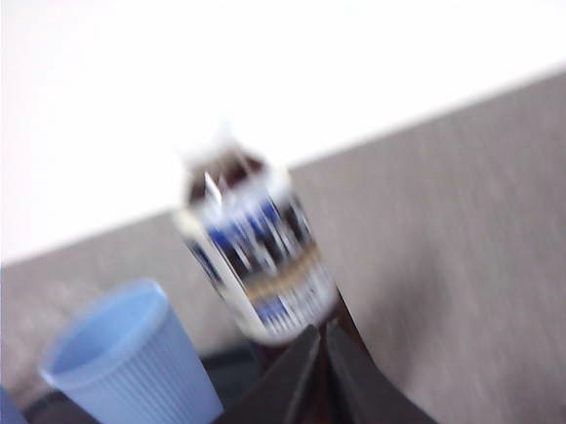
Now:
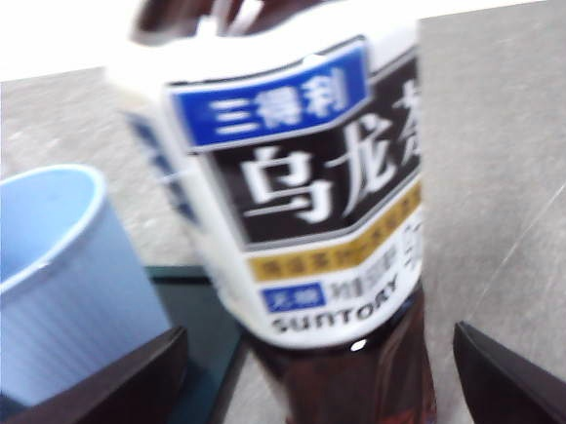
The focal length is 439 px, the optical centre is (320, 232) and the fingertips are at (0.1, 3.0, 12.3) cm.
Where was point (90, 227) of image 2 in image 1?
[166, 320]
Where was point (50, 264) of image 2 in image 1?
[152, 341]
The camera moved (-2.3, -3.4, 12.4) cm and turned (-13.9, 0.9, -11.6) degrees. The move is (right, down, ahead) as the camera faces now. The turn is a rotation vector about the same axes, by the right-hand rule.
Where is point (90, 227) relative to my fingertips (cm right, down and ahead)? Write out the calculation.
Match in image 1: (166, 320)
Lens distortion: small
Corrected for the turn = (166, 320) rotated by (13.9, -0.9, 11.6) degrees = (156, 180)
Shift in x = 156 − 90 = 66 px
Pixels from centre = 156 − 320 = -164 px
Depth = (focal length × move right − pixels from centre × move ahead) / shift = (439 × (-2.3) − (-164) × 12.4) / 66 = (-1009.7 − (-2033.6)) / 66 = 1023.9 / 66 = 15.5 cm
Right of the camera = (x − centre x) × depth / focal length = (90 − 320) × 15.5 / 439 = -8.1 cm
Down from the camera = (y − centre y) × depth / focal length = (227 − 232) × 15.5 / 439 = -0.2 cm
Offset = (right, down, depth) − fingertips = (-8.1, -0.2, 15.5) − (0.1, 3.0, 12.3) = (-8.2, -3.2, 3.2) cm
Between the fingers? no
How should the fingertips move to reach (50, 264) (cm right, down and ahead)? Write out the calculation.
Match in image 1: (152, 341)
Lens distortion: small
Corrected for the turn = (152, 341) rotated by (13.9, -0.9, 11.6) degrees = (140, 198)
Shift in x = 140 − 50 = 90 px
Pixels from centre = 140 − 320 = -180 px
Depth = (focal length × move right − pixels from centre × move ahead) / shift = (439 × (-2.3) − (-180) × 12.4) / 90 = (-1009.7 − (-2232)) / 90 = 1222.3 / 90 = 13.6 cm
Right of the camera = (x − centre x) × depth / focal length = (50 − 320) × 13.6 / 439 = -8.4 cm
Down from the camera = (y − centre y) × depth / focal length = (264 − 232) × 13.6 / 439 = 1.0 cm
Offset = (right, down, depth) − fingertips = (-8.4, 1.0, 13.6) − (0.1, 3.0, 12.3) = (-8.5, -2.0, 1.3) cm
Between the fingers? no
